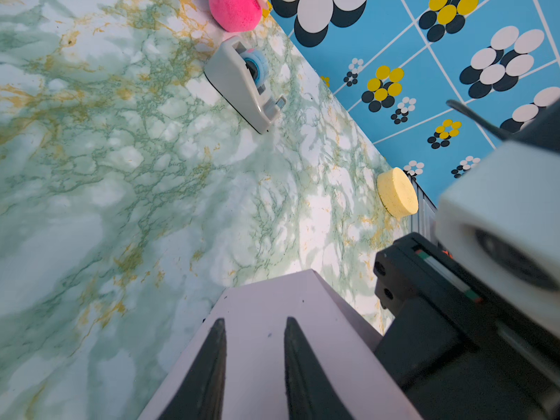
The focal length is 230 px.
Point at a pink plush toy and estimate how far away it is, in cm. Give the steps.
Pixel: (236, 15)
Opposite edges: (213, 16), (261, 16)
Size in pixels = 261 − 213 = 48 px
True size ≈ 7.4 cm
Depth = focal length × true size / size in pixels = 230 × 7.4 / 48 = 35.5 cm
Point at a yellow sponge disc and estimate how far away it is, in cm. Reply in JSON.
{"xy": [394, 187], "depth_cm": 48.4}
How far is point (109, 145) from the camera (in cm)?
22.0
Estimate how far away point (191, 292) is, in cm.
21.9
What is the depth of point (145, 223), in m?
0.216
